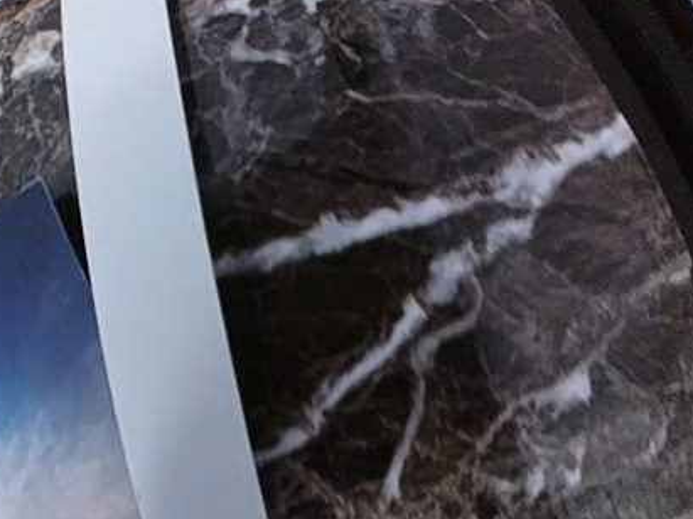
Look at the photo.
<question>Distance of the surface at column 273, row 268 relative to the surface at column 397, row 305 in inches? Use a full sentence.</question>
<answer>From the surface at column 397, row 305 to the surface at column 273, row 268 it is 0.9 in.</answer>
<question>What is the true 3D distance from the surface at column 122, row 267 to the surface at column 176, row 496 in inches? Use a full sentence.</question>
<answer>Between the surface at column 122, row 267 and the surface at column 176, row 496, the distance is 1.8 in.</answer>
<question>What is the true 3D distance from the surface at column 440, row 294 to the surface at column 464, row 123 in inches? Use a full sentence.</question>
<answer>The surface at column 440, row 294 and the surface at column 464, row 123 sit about 1.3 in from each other.</answer>
